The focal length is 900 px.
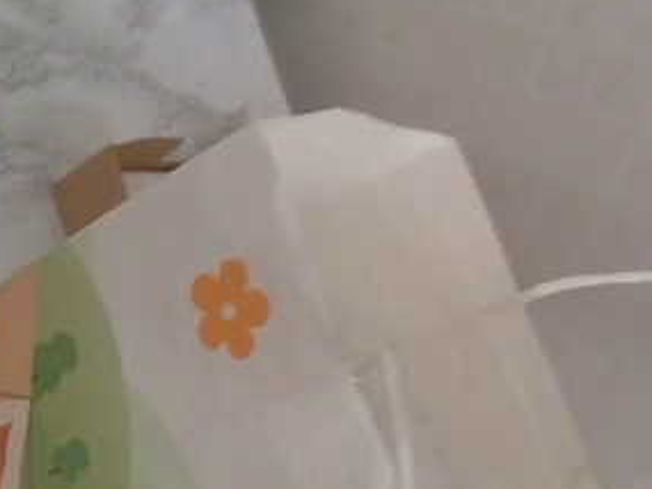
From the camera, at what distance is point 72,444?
272 mm

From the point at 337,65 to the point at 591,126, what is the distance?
0.244 metres

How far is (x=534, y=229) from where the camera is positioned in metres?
0.709

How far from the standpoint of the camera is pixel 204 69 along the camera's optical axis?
682 millimetres

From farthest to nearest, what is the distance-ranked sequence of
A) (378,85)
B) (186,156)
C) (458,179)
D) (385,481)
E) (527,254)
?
(378,85), (527,254), (186,156), (458,179), (385,481)

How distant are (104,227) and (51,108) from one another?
0.317 m

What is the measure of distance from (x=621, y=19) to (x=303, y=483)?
54.7cm

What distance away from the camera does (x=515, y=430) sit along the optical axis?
314 millimetres

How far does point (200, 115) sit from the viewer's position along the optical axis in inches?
25.87

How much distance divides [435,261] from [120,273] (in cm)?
12.0

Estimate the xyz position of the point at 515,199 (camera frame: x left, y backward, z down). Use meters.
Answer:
(-0.152, -0.718, -0.035)

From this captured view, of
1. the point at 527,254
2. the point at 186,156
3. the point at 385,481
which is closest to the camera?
the point at 385,481

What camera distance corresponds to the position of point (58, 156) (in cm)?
53.8

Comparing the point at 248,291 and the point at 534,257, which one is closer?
the point at 248,291

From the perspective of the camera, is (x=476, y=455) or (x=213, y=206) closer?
(x=213, y=206)

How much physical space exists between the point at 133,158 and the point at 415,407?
10.41 inches

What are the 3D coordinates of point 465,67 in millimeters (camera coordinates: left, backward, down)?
(-115, -744, -143)

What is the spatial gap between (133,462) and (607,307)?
499 millimetres

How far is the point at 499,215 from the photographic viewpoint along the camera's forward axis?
727mm

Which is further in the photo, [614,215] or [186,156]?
[614,215]

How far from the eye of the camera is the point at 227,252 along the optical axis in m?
0.232

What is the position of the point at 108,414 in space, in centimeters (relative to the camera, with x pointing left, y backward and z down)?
(6.3, -26.1, 5.0)

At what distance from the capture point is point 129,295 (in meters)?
0.253
